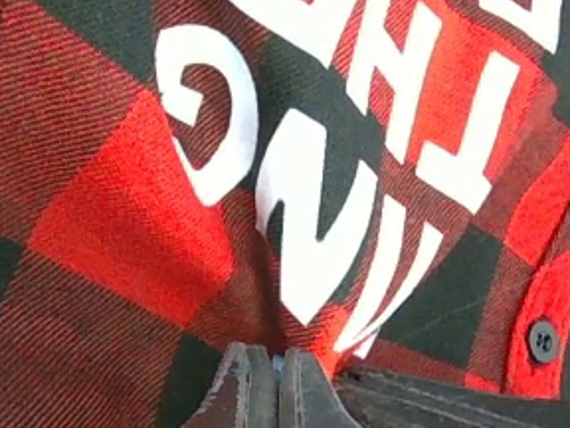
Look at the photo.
Taking depth into account, the point at (x=303, y=238) and the point at (x=97, y=185) are 1.7 in apart.
As for the point at (x=462, y=246) and the point at (x=97, y=185), the farther away is the point at (x=462, y=246).
The distance from the point at (x=82, y=335) to the point at (x=244, y=199) is 1.7 in.
